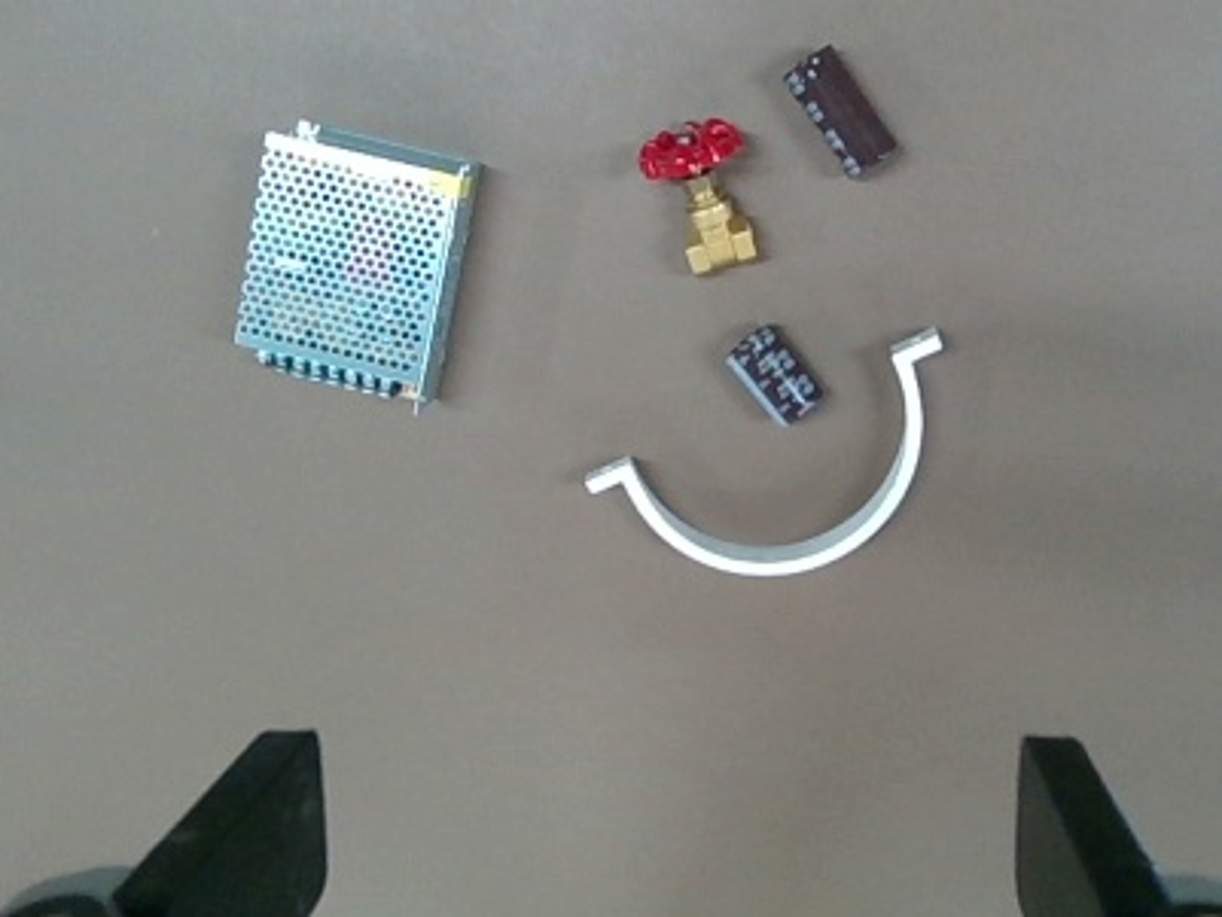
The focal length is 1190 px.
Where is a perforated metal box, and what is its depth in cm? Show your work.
Location: (358, 236)
Edges: (329, 381), (375, 141)
Size in the image = sqrt((375 - 329)^2 + (381 - 141)^2) = 244 px
True size: about 12.7 cm
Distance from the camera = focal length * true size / size in the image = 1190 * 12.7 / 244 = 61.9 cm
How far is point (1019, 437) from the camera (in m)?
0.632
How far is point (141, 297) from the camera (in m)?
0.633
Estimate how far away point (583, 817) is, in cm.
68.1
